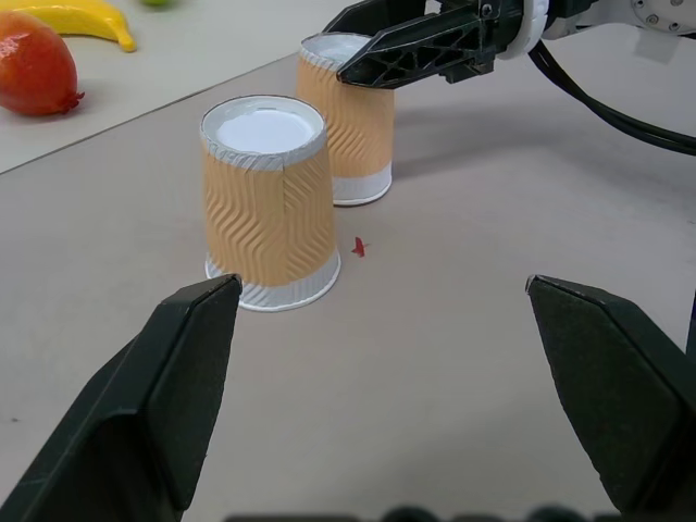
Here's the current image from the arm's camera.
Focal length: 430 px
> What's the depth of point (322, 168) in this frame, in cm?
Somewhere near 19.3 centimetres.
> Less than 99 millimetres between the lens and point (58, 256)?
no
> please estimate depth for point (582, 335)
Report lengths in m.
About 0.081 metres from the camera.
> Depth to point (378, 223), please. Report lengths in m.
That's 0.270 metres.
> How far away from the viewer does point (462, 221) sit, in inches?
I'd say 10.9 inches.
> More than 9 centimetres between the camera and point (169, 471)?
no
